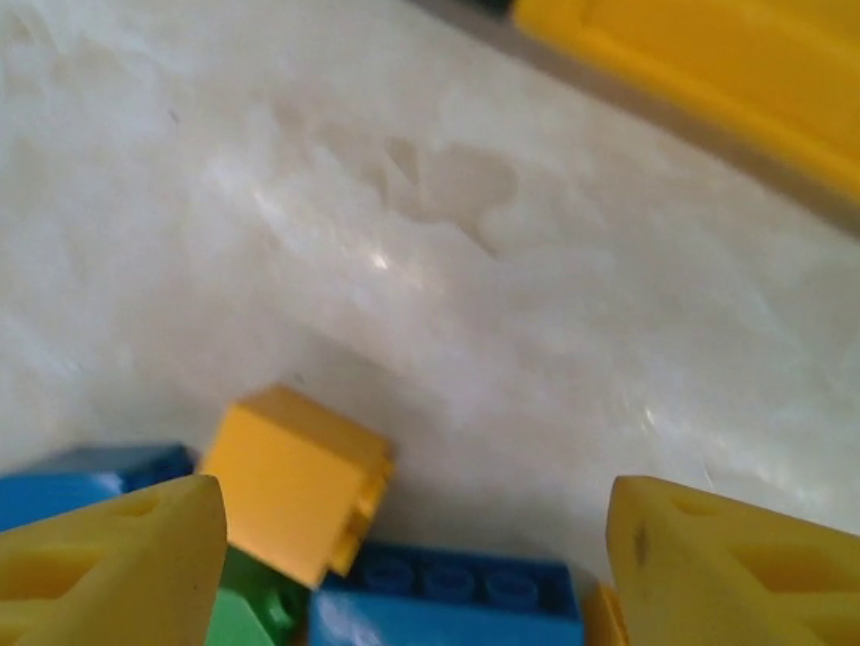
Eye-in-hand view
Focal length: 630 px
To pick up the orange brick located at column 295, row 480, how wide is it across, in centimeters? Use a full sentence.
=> The orange brick located at column 295, row 480 is approximately 4.5 centimeters in width.
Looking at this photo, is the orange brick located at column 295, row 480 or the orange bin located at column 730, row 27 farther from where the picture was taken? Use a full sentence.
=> When the orange brick located at column 295, row 480 and the orange bin located at column 730, row 27 are compared by camera distance, the farther is the orange brick.
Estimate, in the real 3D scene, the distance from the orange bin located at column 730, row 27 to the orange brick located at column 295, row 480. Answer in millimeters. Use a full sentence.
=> Taking depth into account, the orange bin located at column 730, row 27 and the orange brick located at column 295, row 480 are 140 millimeters apart.
